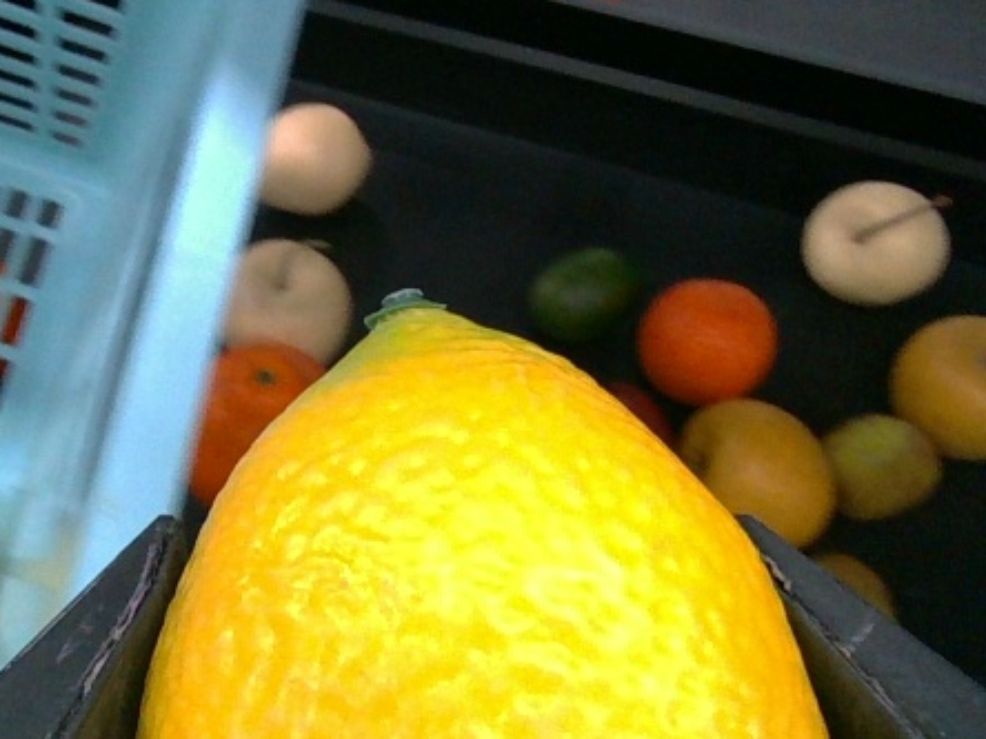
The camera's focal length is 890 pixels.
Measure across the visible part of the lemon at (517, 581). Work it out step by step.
Actual span ≈ 5.2 cm
Opposite edges: (180, 581), (771, 581)
Span in pixels = 771 - 180 = 591 px
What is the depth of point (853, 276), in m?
0.616
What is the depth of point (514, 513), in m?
0.067
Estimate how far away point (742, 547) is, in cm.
7.9
